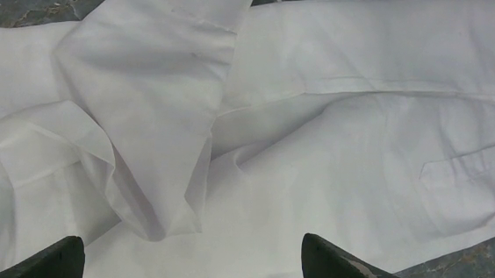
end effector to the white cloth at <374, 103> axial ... 21.3 centimeters
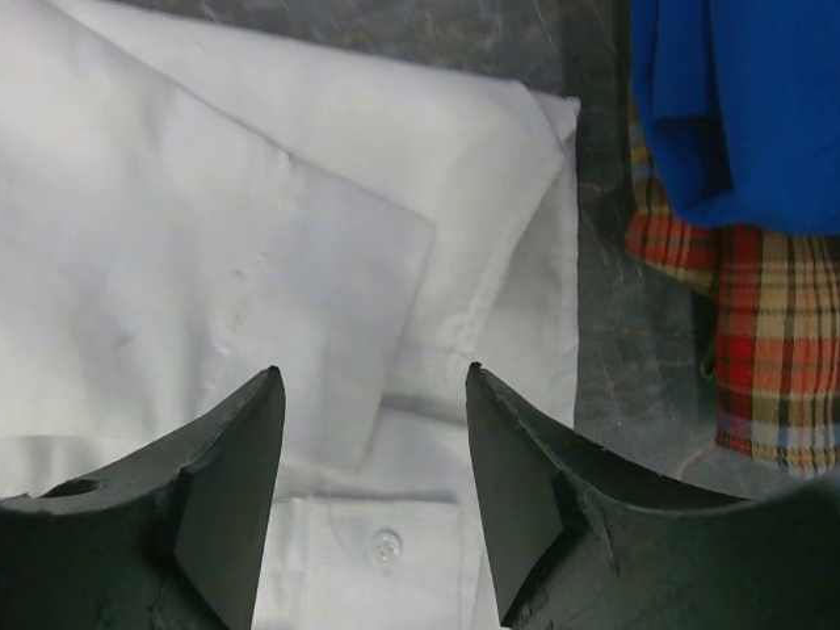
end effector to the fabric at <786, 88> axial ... 5.5 centimeters
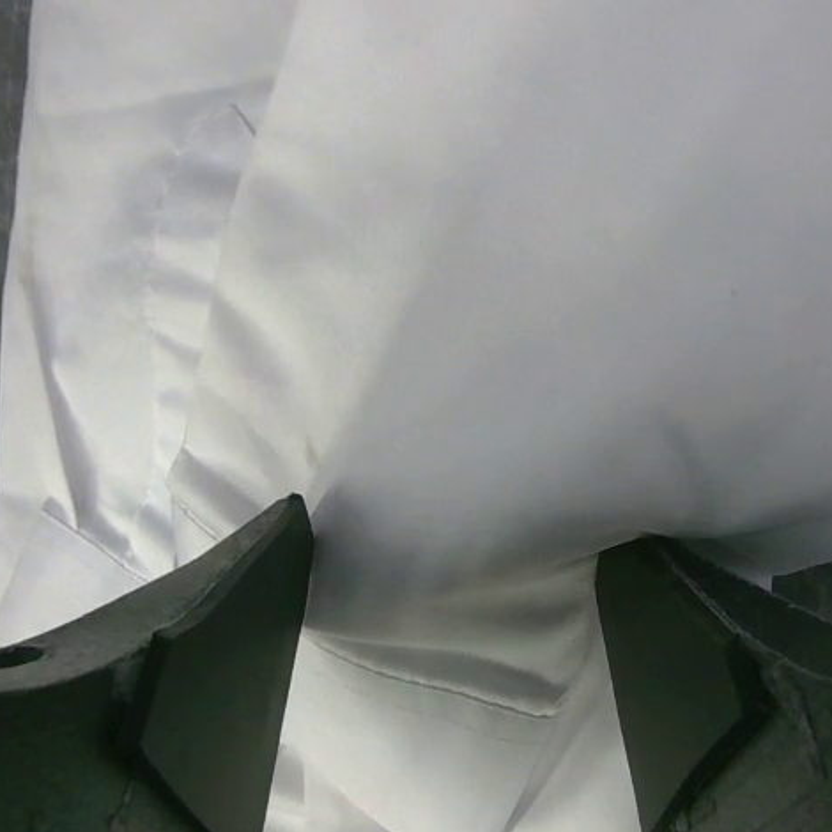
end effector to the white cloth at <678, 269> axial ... 1.5 centimeters
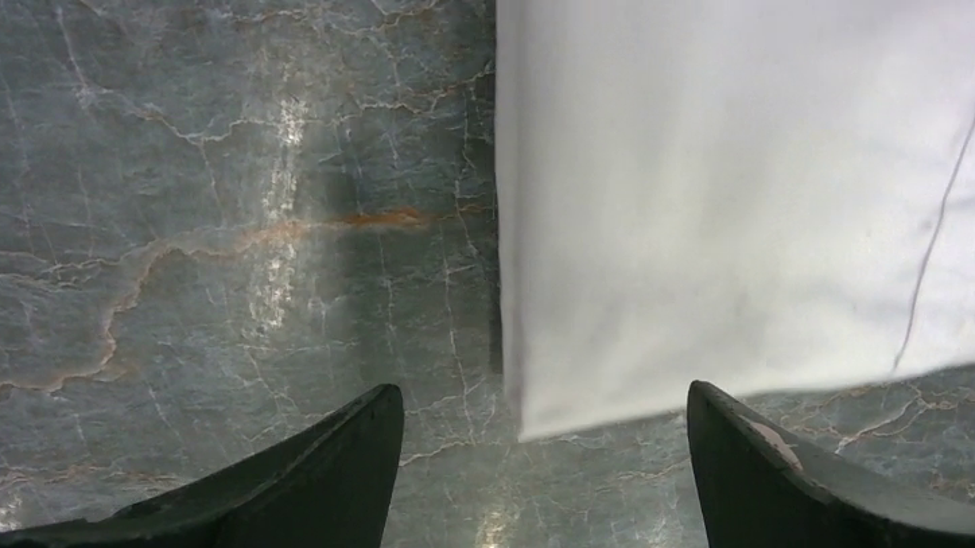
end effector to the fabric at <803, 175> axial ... 7.2 centimeters
